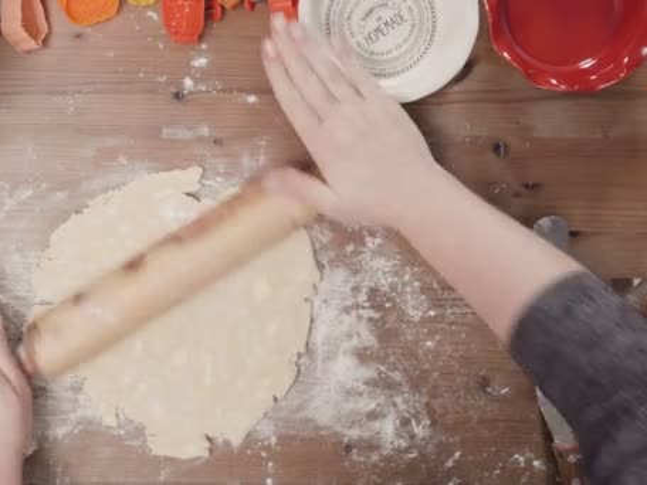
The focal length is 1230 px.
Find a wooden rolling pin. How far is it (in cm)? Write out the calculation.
Location: (161, 278)
Endpoints: (21, 360), (297, 202)
Apparent size = sqrt((297 - 21)^2 + (360 - 202)^2) = 318 px
Physical size: about 23.5 cm
Depth = focal length * physical size / apparent size = 1230 * 23.5 / 318 = 90.9 cm
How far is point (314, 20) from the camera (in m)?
0.919
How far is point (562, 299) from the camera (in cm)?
77.8
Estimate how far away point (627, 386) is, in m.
0.731
